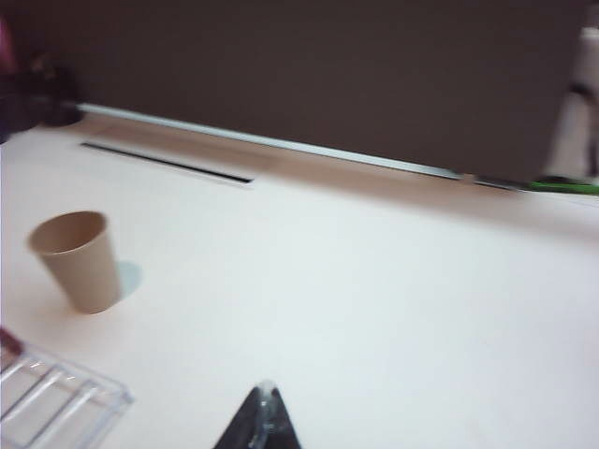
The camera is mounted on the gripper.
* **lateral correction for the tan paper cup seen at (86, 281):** left
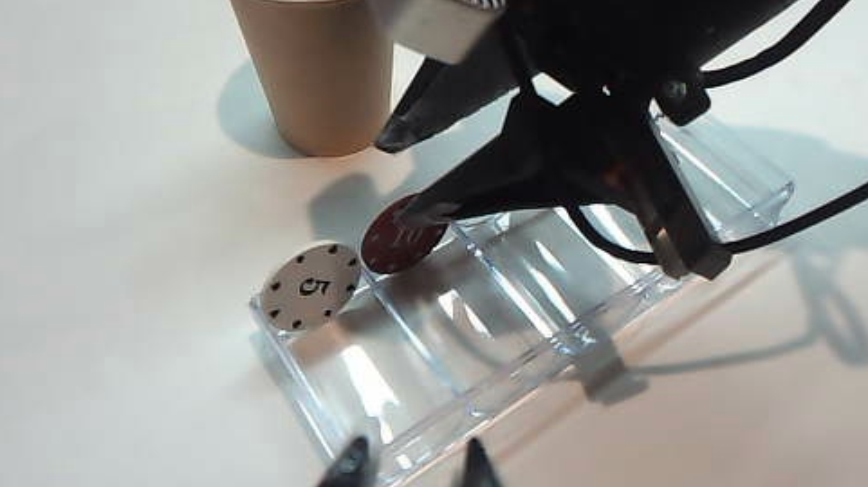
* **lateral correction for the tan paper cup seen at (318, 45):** left
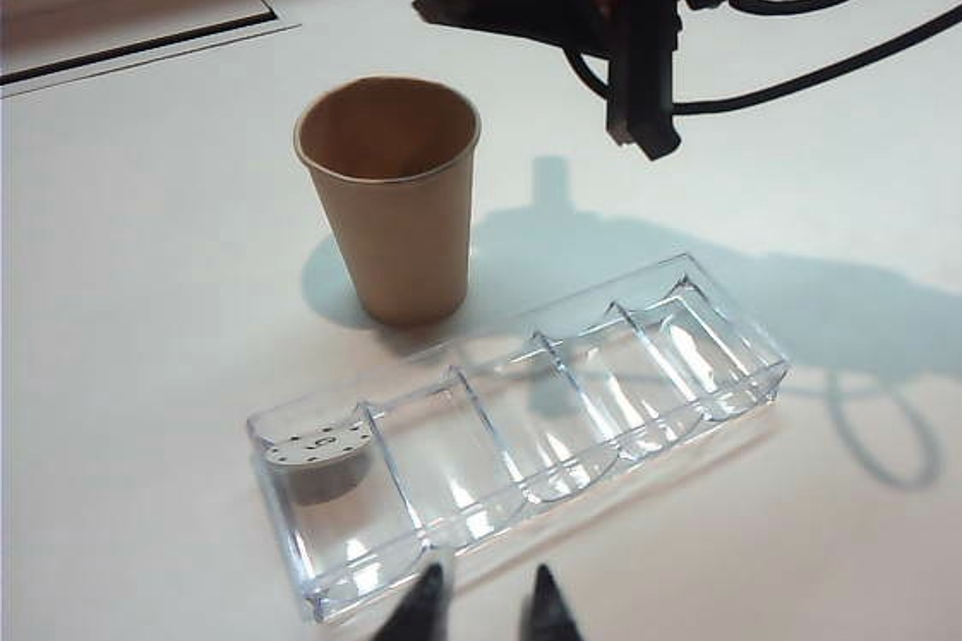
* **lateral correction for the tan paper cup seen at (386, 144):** left
